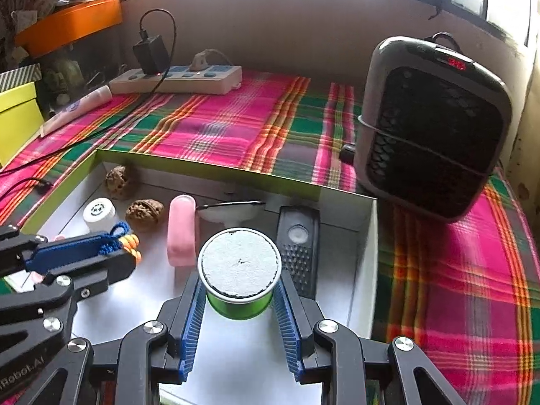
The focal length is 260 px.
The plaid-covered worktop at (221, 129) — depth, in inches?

Roughly 10.8in.

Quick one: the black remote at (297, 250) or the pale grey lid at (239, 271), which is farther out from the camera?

It would be the black remote.

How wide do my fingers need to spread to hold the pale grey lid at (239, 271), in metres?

About 0.032m across.

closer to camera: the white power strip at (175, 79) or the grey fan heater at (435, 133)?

The grey fan heater sits closer.

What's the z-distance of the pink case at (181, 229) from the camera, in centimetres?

Depth: 15.7cm.

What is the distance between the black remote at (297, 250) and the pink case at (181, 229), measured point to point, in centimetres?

Just about 7.1cm.

